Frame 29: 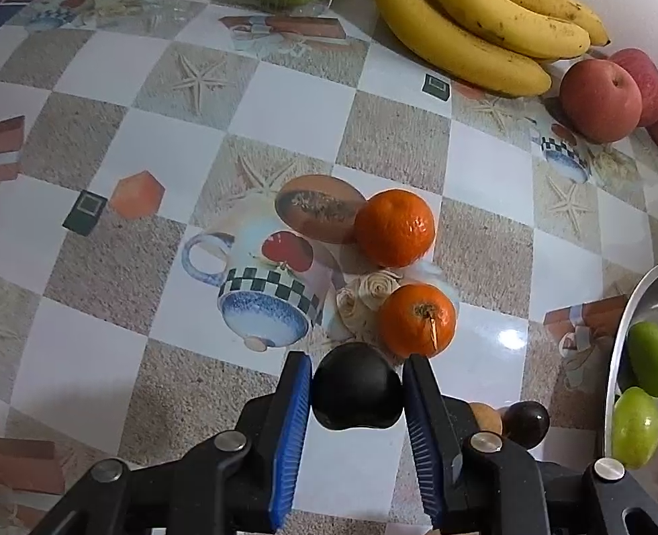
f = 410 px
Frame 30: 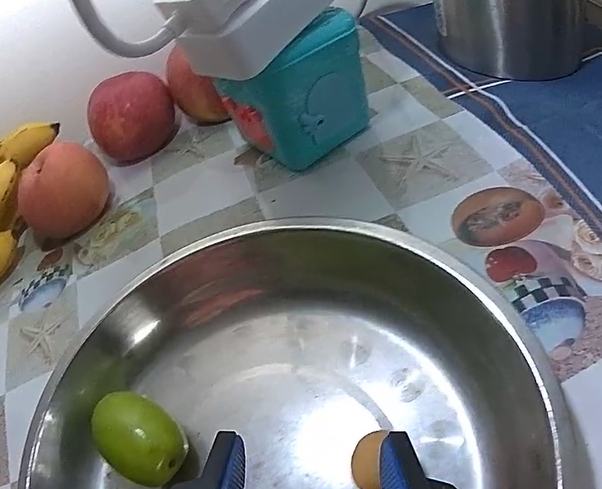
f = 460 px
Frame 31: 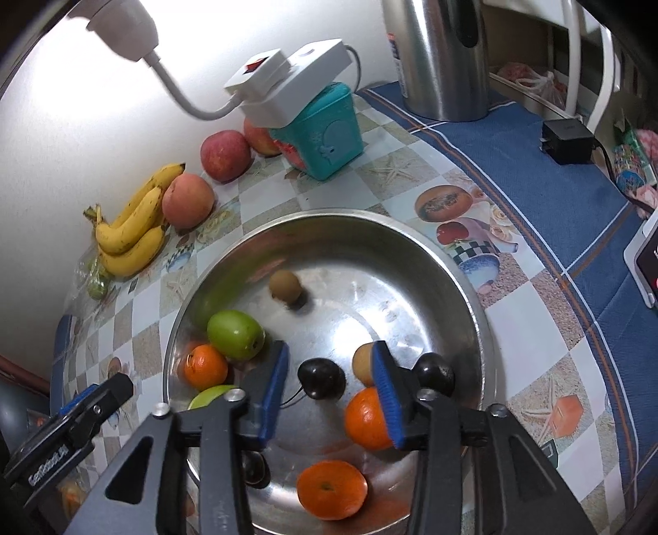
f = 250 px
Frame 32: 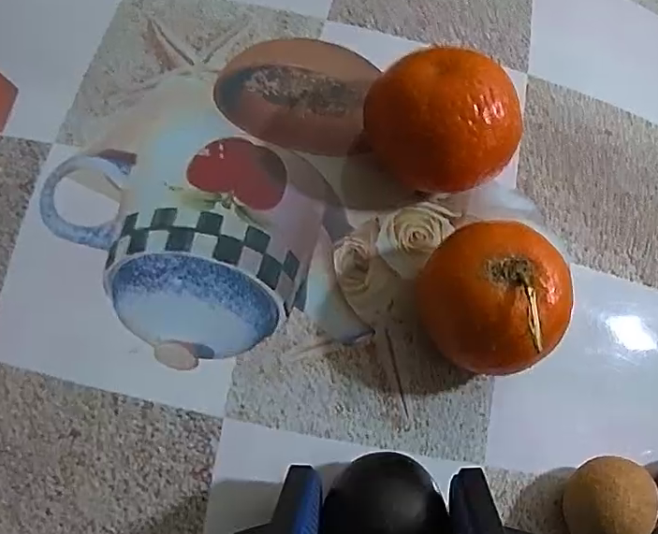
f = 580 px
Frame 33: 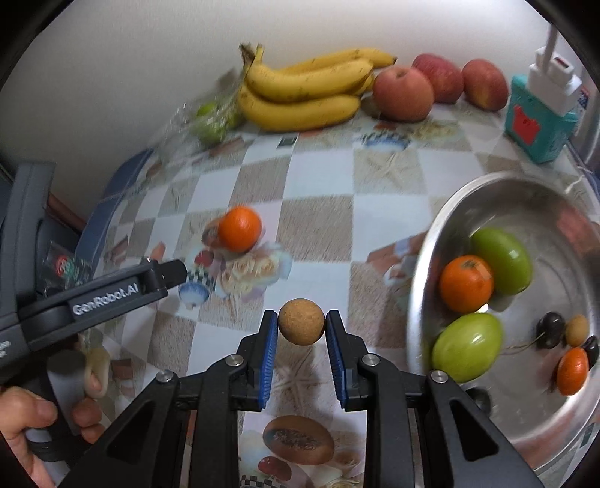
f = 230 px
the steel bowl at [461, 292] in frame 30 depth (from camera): 175 mm
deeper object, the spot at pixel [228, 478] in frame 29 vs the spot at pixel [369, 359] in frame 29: the spot at pixel [369, 359] in frame 29
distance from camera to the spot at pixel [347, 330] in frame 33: 152 mm
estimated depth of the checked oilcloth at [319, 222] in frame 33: 193 mm
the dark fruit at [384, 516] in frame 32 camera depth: 110 mm
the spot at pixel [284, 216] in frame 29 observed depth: 220 mm
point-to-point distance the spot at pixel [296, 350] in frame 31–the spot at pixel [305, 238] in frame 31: 86 mm
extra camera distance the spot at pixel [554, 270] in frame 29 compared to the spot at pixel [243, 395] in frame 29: 52 mm
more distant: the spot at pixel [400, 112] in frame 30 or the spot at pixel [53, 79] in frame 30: the spot at pixel [53, 79] in frame 30
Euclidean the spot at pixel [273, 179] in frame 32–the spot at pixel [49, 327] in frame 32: 71 mm
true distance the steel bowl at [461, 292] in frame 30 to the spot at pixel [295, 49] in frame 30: 153 mm
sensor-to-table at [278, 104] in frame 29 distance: 241 mm
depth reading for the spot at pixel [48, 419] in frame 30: 188 mm
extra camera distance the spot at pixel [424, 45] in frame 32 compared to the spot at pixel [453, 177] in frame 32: 35 mm
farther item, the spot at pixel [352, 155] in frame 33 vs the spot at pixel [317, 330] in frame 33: the spot at pixel [352, 155] in frame 33
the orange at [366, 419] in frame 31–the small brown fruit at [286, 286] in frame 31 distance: 110 mm
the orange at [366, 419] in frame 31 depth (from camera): 116 mm
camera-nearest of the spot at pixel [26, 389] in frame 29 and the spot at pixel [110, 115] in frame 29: the spot at pixel [26, 389] in frame 29
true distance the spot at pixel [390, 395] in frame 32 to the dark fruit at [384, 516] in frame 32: 36 mm
